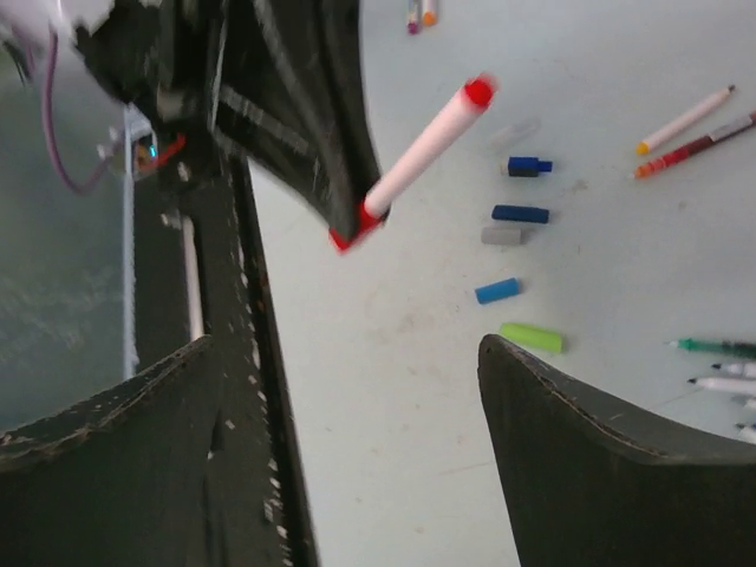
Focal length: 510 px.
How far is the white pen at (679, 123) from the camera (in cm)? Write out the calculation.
Real size ≈ 8.8 cm
Edges: (636, 152), (734, 88)
Apparent size = sqrt((734 - 636)^2 + (152 - 88)^2) = 117 px
Distance = focal length * real size / apparent size = 510 * 8.8 / 117 = 38.4 cm
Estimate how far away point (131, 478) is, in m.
0.09
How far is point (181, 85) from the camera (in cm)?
20.8
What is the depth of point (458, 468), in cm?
33.7
